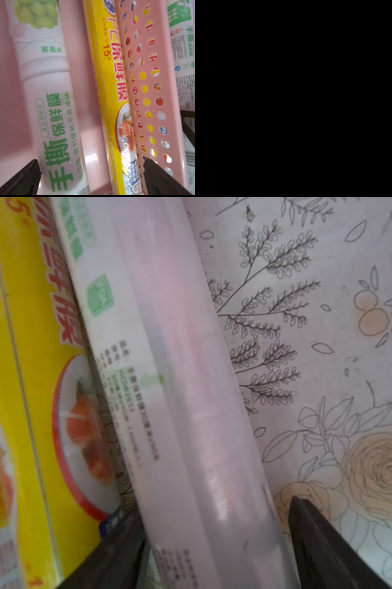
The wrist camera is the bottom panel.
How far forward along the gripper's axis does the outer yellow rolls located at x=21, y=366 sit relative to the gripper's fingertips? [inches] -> 0.6
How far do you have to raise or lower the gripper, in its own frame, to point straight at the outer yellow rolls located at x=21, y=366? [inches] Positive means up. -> 2.3
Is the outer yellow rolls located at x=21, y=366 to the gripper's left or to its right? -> left
